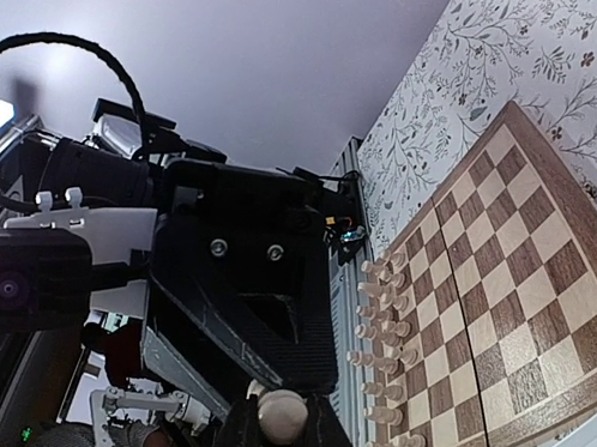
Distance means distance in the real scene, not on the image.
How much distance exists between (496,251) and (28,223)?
1.084ft

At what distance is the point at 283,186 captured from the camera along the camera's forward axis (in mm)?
166

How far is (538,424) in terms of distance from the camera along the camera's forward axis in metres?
0.21

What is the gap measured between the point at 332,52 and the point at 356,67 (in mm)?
58

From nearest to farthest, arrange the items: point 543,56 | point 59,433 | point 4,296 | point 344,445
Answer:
1. point 344,445
2. point 4,296
3. point 543,56
4. point 59,433

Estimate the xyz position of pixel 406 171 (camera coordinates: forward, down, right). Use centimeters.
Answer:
(58.1, -7.4, 15.9)

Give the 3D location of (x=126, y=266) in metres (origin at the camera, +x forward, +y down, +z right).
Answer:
(0.158, 0.018, -0.071)

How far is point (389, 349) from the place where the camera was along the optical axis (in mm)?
415

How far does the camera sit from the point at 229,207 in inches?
6.26

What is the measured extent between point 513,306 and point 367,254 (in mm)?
337

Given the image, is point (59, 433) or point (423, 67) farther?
point (59, 433)

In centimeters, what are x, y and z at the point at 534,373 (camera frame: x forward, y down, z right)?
(23.6, 10.3, 16.2)

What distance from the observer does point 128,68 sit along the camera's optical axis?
77.5 cm

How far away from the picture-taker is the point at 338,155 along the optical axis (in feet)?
2.98

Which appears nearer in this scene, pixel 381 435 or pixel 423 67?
pixel 381 435

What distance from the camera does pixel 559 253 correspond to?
0.832ft

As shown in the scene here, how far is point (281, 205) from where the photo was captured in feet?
0.54

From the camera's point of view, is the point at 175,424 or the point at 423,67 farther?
the point at 175,424

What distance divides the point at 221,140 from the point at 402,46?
1.458ft

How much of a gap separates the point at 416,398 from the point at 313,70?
638 mm

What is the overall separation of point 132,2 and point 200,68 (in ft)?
0.66

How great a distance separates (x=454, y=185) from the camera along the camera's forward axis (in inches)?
16.17

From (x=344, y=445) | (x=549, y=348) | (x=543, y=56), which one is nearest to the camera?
(x=344, y=445)
